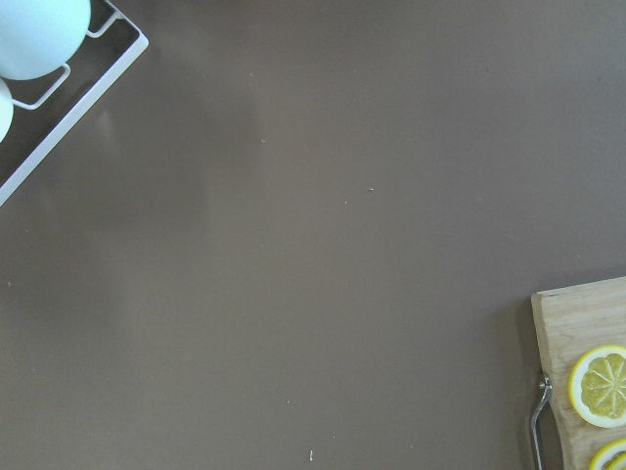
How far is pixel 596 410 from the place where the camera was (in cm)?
32.4

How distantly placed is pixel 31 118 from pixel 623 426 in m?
0.495

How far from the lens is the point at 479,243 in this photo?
13.77 inches

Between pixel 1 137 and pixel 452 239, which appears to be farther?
pixel 452 239

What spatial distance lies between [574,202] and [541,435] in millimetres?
181

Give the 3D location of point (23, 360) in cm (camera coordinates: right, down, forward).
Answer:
(-22.3, 9.5, 34.9)

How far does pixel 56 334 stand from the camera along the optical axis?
34.9cm

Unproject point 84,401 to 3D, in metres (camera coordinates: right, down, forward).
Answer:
(-0.175, 0.127, 0.348)

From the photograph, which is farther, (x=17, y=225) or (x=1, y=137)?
(x=17, y=225)

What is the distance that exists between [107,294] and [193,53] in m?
0.199

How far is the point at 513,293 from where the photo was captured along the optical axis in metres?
0.349

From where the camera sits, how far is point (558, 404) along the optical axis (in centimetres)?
33.1

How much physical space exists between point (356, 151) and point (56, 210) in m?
0.237

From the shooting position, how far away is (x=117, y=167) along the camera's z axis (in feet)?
1.156

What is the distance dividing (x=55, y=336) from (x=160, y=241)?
109mm

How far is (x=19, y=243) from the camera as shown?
0.351 metres

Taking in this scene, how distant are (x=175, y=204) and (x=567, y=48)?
329 mm

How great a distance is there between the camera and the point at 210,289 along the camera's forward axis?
0.350 meters

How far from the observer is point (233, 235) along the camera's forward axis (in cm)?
35.1

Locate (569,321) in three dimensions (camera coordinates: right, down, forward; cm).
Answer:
(18.7, 6.2, 33.0)

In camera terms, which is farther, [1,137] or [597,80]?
[597,80]
